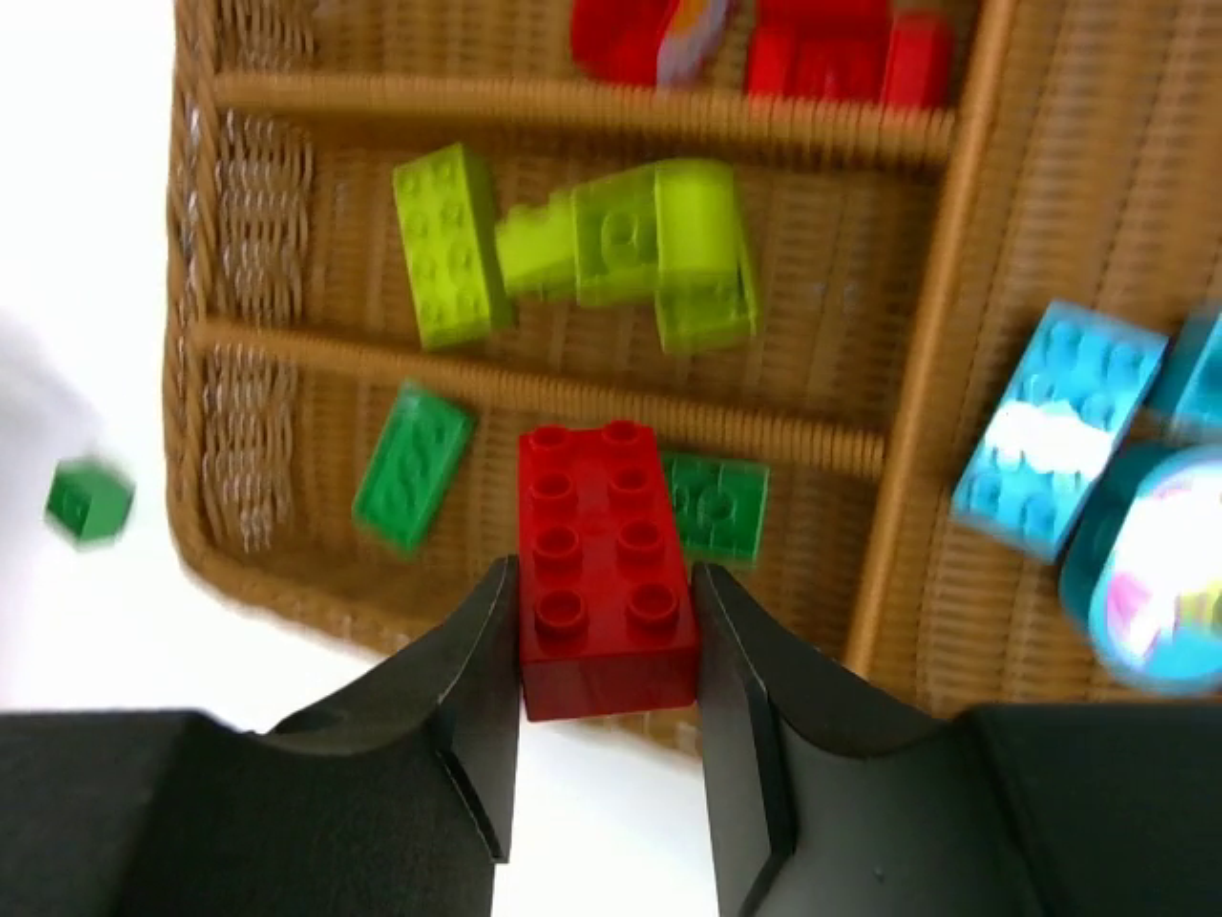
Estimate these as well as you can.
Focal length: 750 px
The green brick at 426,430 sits 30 centimetres from the camera.
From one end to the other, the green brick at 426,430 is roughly 6 centimetres.
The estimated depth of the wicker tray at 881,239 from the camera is 24 centimetres.
